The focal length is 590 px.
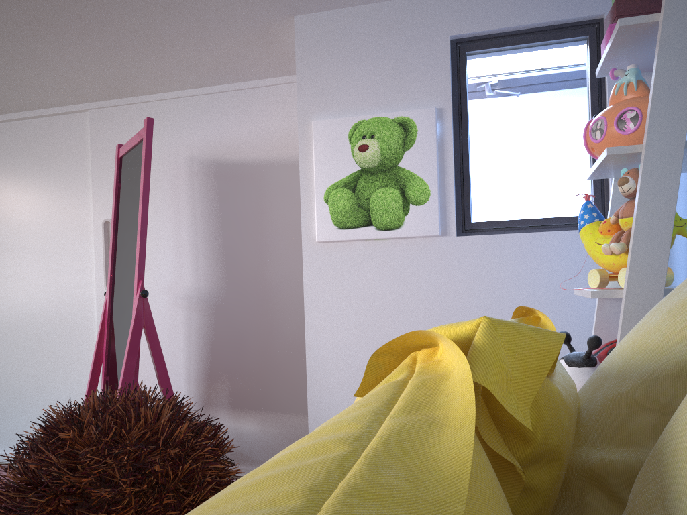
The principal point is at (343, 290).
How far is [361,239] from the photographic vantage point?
2.12 m

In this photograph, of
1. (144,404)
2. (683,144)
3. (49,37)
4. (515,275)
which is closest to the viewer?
(144,404)

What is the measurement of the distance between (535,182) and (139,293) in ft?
4.72

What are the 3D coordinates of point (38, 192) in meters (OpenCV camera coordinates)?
(-1.53, -0.49, 2.97)

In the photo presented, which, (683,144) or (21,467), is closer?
(21,467)

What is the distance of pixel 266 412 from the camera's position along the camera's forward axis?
2647 mm

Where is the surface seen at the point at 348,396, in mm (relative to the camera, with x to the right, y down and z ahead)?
(18, 387, 2160)

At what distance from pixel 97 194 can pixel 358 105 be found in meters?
1.45

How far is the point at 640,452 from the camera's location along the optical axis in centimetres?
49

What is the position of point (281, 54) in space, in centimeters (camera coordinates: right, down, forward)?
(-25, -96, 242)

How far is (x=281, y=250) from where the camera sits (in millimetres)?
2611

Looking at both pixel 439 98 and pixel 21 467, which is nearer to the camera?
pixel 21 467

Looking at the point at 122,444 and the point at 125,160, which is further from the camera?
the point at 125,160

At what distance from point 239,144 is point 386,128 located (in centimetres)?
84

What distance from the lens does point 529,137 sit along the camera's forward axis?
2035 mm

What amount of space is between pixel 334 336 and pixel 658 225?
1207 mm

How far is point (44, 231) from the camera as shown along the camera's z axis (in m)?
2.97

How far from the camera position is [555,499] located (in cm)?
52

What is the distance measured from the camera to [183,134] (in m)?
2.73

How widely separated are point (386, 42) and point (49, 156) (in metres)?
1.84

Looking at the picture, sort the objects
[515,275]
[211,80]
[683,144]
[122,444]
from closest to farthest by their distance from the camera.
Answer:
[122,444] < [683,144] < [515,275] < [211,80]

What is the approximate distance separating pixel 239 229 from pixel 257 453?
1.01 m

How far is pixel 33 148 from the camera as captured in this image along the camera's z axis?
2.98 metres
